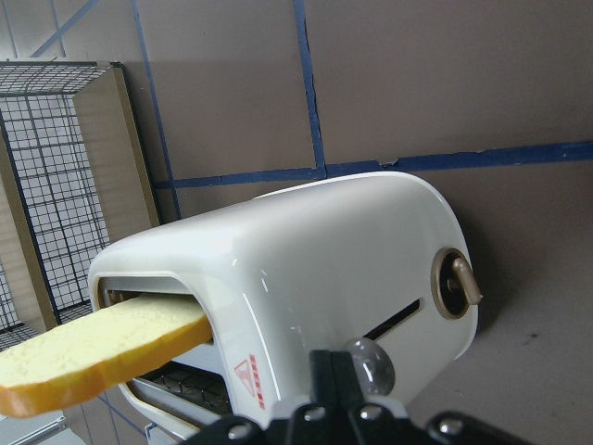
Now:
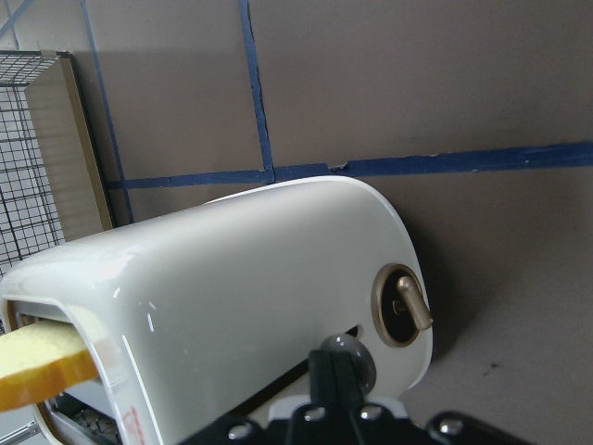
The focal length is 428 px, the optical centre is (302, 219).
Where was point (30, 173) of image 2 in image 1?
[77, 175]
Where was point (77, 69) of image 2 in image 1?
[127, 77]
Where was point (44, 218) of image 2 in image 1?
[90, 217]
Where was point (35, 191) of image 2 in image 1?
[82, 192]
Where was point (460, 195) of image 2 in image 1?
[503, 185]
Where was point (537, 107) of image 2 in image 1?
[574, 108]
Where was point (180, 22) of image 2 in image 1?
[236, 35]
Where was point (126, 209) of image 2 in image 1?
[174, 208]
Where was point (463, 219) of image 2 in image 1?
[506, 206]
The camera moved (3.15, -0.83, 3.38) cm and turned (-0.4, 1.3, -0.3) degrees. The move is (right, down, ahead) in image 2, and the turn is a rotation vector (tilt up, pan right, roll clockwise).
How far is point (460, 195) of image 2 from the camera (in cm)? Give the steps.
Same point in image 1: (503, 185)
Lens distortion: small
Without the rotation = (503, 185) rotated by (0.4, -1.3, 0.3) degrees = (492, 183)
Shift in x = 492 - 460 = 32 px
Pixels from centre = 492 - 302 = 190 px
Depth = (focal length * move right - pixels from centre * move ahead) / shift = (428 * 3.15 - 190 * 3.38) / 32 = (1348.2 - 642.2) / 32 = 706 / 32 = 22.1 cm
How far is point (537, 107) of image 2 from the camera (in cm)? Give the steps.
Same point in image 1: (574, 108)
Lens distortion: small
Without the rotation = (574, 108) rotated by (0.4, -1.3, 0.3) degrees = (562, 108)
Shift in x = 562 - 537 = 25 px
Pixels from centre = 562 - 302 = 260 px
Depth = (focal length * move right - pixels from centre * move ahead) / shift = (428 * 3.15 - 260 * 3.38) / 25 = (1348.2 - 878.8) / 25 = 469.4 / 25 = 18.8 cm
